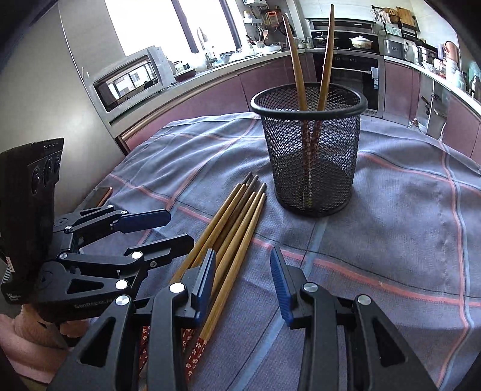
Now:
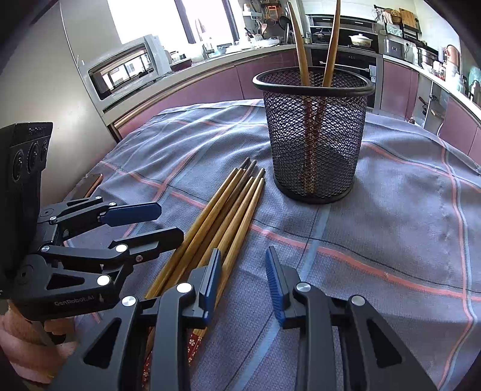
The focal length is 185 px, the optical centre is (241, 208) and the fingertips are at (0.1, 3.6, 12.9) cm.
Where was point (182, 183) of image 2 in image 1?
[189, 198]
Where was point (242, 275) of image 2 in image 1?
[244, 285]
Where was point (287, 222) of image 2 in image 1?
[287, 236]
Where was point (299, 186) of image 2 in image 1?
[298, 201]
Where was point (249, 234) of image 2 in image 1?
[252, 247]
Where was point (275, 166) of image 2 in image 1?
[275, 182]
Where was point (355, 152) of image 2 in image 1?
[350, 167]
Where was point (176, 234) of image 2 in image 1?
[187, 241]
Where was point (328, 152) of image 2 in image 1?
[324, 169]
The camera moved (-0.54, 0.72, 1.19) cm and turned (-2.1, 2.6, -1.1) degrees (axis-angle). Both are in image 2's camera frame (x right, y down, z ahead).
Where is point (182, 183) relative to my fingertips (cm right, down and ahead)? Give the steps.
Match in image 1: (189, 198)
Lens distortion: small
With the camera's turn undone = (189, 198) rotated by (2.1, -2.6, 1.1) degrees = (180, 190)
Disparity in y = 190 − 183 = 7 px, too small to triangulate
Depth ≈ 20.3 cm
Right of the camera ≈ -6.8 cm
Down from the camera ≈ -2.9 cm
From the fingertips = (right, down, depth) − fingertips = (-6.8, -2.9, 20.3) − (0.1, 3.6, 12.9) = (-6.9, -6.5, 7.4) cm
Between the fingers? no
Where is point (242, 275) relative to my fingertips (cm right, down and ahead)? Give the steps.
Match in image 1: (244, 285)
Lens distortion: small
With the camera's turn undone = (244, 285) rotated by (2.1, -2.6, 1.1) degrees = (234, 277)
Disparity in x = 234 − 242 = -8 px, too small to triangulate
Depth ≈ 12.6 cm
Right of the camera ≈ 0.0 cm
Down from the camera ≈ 4.8 cm
From the fingertips = (right, down, depth) − fingertips = (0.0, 4.8, 12.6) − (0.1, 3.6, 12.9) = (-0.1, 1.2, -0.3) cm
Between the fingers? maybe
